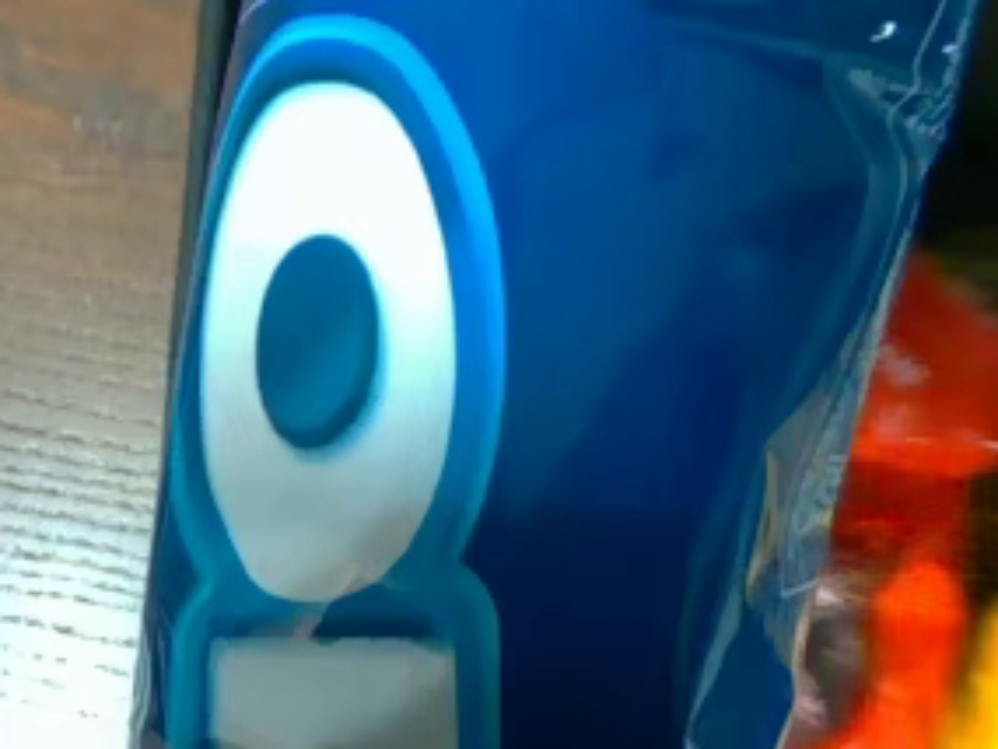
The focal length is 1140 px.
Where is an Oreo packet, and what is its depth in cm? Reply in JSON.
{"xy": [600, 43], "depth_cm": 6.2}
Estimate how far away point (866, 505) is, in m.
0.14
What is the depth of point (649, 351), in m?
0.06
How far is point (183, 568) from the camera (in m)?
0.07
